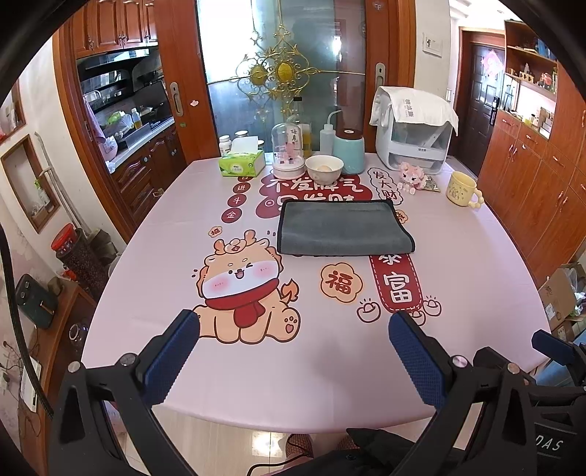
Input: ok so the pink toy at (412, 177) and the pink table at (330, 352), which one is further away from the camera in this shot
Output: The pink toy
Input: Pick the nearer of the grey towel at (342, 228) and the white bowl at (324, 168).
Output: The grey towel
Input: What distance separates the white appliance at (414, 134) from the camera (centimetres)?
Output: 60 cm
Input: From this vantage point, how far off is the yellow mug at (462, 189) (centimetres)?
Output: 52 cm
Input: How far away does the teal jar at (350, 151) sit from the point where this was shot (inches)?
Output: 25 in
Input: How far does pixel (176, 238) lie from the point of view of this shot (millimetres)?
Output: 531 mm
